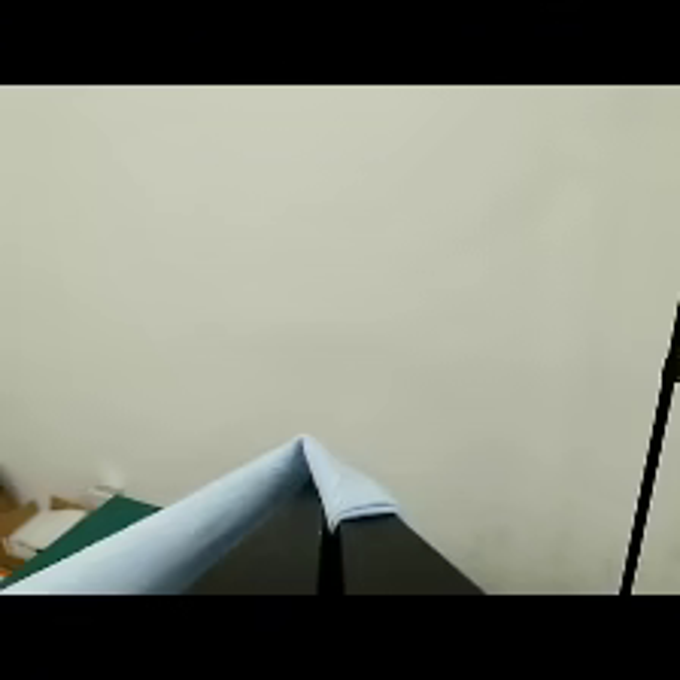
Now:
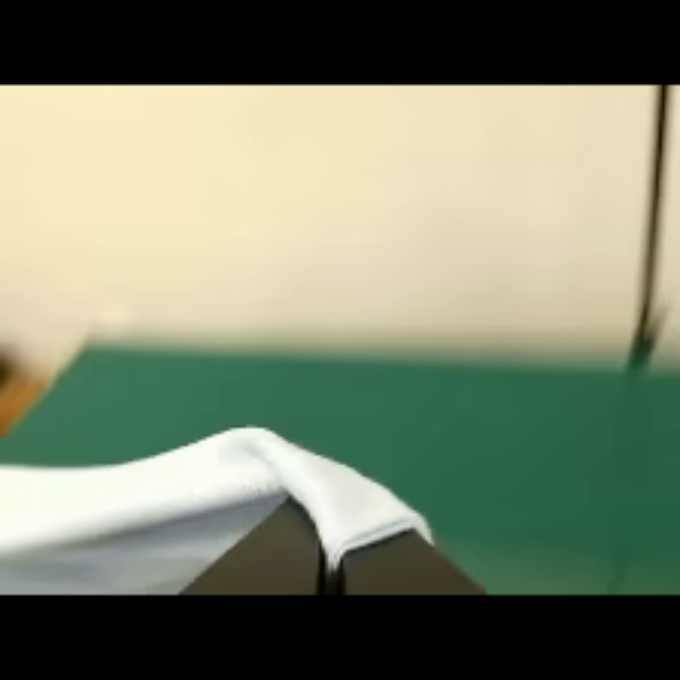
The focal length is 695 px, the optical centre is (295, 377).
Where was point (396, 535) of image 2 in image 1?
on the gripper
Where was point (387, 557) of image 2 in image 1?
on the gripper
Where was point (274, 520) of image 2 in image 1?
on the gripper
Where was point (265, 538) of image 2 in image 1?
on the gripper
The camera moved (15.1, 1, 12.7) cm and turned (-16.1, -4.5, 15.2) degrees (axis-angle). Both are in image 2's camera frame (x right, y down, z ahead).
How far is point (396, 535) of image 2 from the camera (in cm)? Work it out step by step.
Same point in image 1: it moves with the camera, so can't triangulate
Estimated depth ~ 15.0 cm
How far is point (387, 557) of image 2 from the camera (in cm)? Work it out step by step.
Same point in image 1: it moves with the camera, so can't triangulate
Estimated depth ~ 14.0 cm
